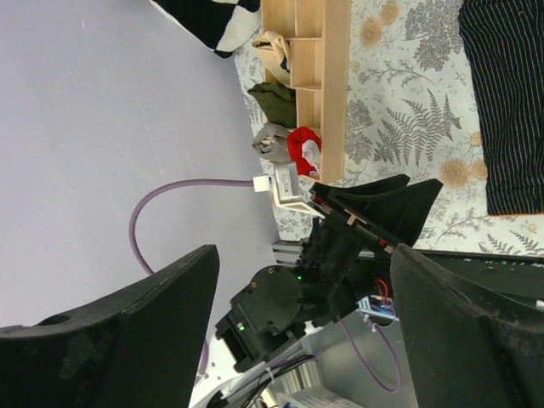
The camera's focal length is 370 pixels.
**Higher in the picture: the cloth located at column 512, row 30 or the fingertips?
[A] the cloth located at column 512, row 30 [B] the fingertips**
A

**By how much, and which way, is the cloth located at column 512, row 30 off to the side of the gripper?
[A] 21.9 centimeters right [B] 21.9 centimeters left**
A

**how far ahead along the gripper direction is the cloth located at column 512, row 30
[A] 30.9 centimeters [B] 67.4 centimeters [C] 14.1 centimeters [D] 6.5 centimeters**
A

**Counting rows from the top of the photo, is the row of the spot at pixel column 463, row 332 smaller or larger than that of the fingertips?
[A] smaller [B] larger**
B

